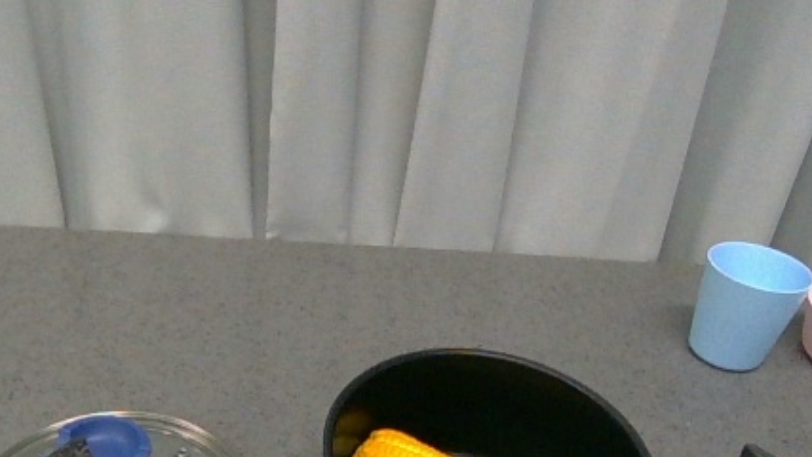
From the camera, how far is the cup at (x=754, y=288)? (in cm)
55.6 cm
How far from the camera would you say the pot is? (in cm)
46.3 cm
